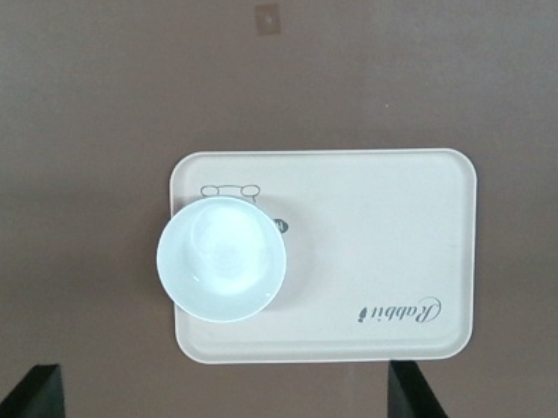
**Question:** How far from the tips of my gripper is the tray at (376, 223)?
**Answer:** About 41cm

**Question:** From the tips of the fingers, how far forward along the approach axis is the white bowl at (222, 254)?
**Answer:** About 38cm

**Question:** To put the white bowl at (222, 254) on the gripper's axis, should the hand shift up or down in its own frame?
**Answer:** Down

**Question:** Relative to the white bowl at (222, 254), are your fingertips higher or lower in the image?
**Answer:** Lower

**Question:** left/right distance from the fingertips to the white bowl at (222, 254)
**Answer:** 3cm to the left

